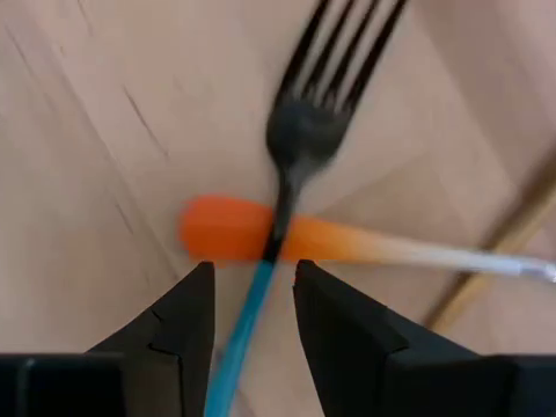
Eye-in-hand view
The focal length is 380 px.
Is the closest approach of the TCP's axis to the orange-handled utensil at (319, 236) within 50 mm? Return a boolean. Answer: true
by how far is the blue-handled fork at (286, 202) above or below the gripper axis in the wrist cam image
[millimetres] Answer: In the tool frame, the up-or-down offset from the tool line to the blue-handled fork at (286, 202) is 16 mm up.
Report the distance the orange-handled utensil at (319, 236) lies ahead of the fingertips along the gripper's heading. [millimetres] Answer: The approach depth from the fingertips to the orange-handled utensil at (319, 236) is about 15 mm.
